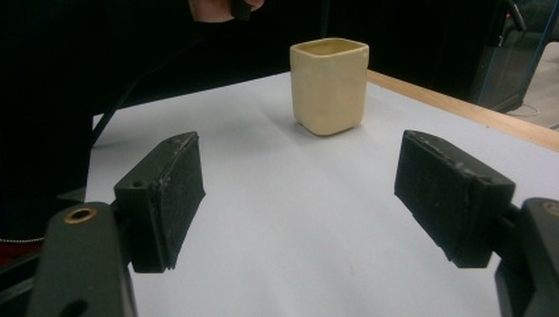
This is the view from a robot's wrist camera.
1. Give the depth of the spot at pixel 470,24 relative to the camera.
49.7 inches
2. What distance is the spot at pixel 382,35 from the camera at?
57.0 inches
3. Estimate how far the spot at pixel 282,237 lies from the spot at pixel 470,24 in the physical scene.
58.1 inches
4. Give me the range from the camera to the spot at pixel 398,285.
8.1 inches
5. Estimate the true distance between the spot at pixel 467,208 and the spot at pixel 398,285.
6.2 inches
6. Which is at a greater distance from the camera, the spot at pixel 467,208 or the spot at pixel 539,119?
the spot at pixel 539,119
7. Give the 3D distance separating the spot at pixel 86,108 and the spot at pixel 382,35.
56.6 inches
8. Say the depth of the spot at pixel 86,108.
14.9 inches
